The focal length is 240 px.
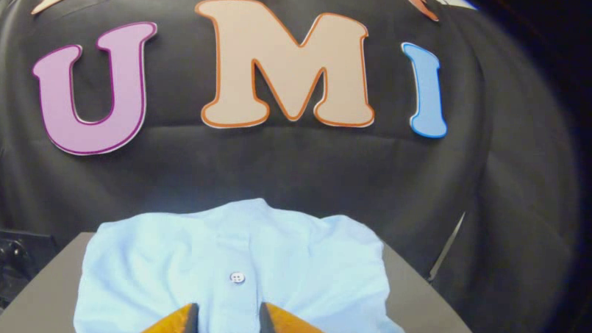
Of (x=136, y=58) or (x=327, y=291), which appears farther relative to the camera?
(x=136, y=58)

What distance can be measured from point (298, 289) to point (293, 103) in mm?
326

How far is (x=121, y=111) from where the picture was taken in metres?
0.32

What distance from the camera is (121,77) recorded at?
299 mm

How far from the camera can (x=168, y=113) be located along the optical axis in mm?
340

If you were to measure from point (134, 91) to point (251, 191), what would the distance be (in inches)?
11.20

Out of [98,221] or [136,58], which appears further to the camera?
[98,221]

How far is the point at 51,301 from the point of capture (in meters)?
0.07

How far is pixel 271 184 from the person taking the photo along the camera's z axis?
16.48 inches

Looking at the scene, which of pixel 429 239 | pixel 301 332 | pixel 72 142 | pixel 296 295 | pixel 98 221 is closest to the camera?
pixel 301 332

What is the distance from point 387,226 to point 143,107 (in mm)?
563

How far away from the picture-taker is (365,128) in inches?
17.57

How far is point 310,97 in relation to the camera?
0.39 metres

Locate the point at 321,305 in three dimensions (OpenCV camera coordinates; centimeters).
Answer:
(2.1, 9.5, 12.5)

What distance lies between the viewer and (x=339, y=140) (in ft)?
1.42

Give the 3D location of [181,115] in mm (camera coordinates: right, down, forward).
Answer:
(-174, -102, 346)

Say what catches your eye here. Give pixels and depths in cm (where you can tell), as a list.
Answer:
- light-blue buttoned cotton shirt (139, 277): 11.4 cm
- grey tabletop (32, 328)

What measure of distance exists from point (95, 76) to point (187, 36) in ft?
0.58
